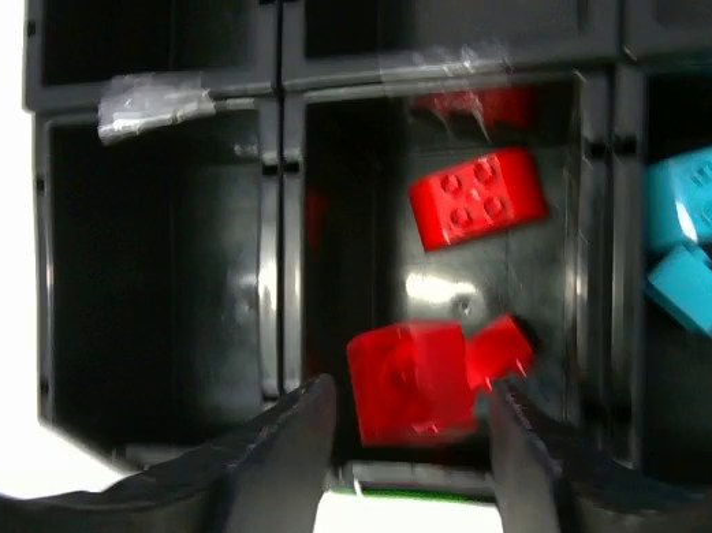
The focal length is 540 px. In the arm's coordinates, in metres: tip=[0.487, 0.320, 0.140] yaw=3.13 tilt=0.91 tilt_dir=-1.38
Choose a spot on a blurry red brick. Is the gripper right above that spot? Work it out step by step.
Blurry red brick: at (403, 376)
Spot straight below the gripper: (471, 369)
Offset right in the picture: about -0.027 m
Offset up in the picture: about -0.002 m
Picture right, in the arm's axes = (cos(yaw), sin(yaw)) = (cos(3.13), sin(3.13)) = (-1.000, 0.012)
Picture up, in the arm's axes = (-sin(yaw), cos(yaw)) = (-0.012, -1.000)
Move = offset right * picture right + offset up * picture up = -0.027 * (-1.000, 0.012) + (-0.002) * (-0.012, -1.000) = (0.027, 0.002) m
New position = tip + move = (0.487, 0.320) + (0.027, 0.002) = (0.514, 0.322) m
Distance to move = sqrt(0.027^2 + 0.002^2) = 0.027 m
Lined up (within 0.02 m)? 0.027 >= 0.02, so no
